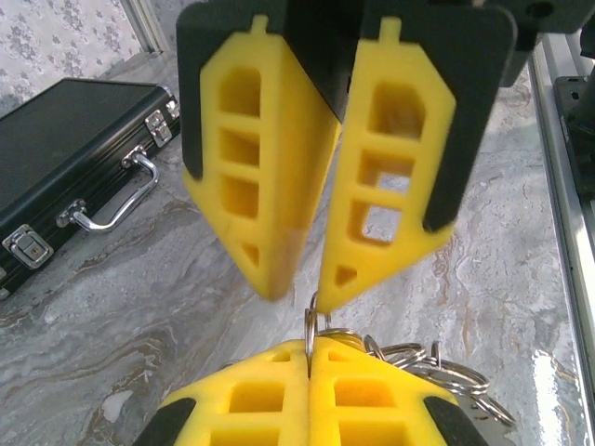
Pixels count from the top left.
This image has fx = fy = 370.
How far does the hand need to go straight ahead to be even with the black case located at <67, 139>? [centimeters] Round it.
32 centimeters
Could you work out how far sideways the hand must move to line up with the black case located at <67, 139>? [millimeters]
262 millimeters to the left
